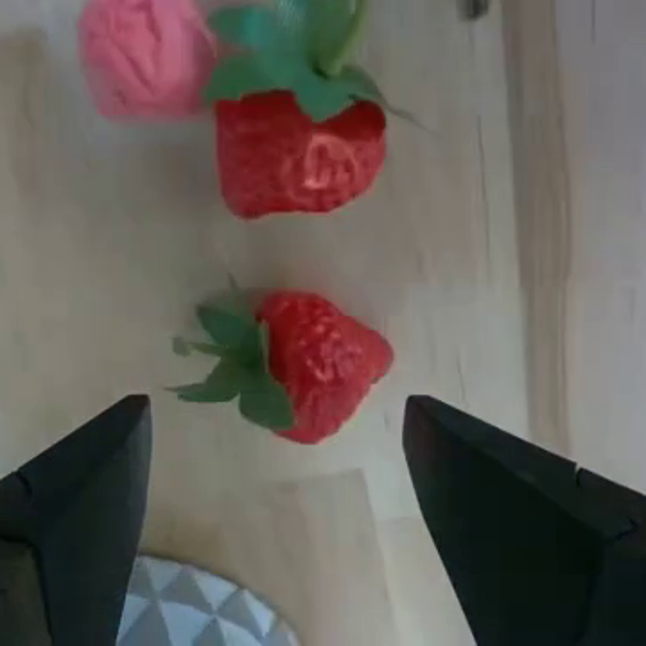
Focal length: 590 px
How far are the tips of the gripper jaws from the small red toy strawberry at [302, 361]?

0.6 in

